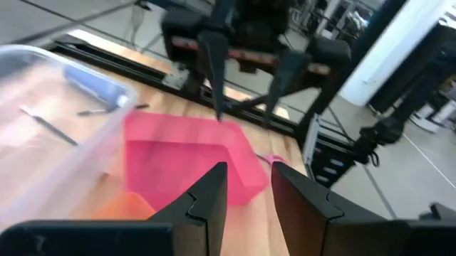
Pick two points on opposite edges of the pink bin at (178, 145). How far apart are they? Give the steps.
Physical size ~ 25.4 cm
Edges: (125, 161), (257, 159)
Size in pixels = sqrt((257 - 125)**2 + (161 - 159)**2) = 132 px
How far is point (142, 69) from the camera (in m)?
0.673
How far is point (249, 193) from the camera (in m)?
0.427
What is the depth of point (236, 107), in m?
0.687
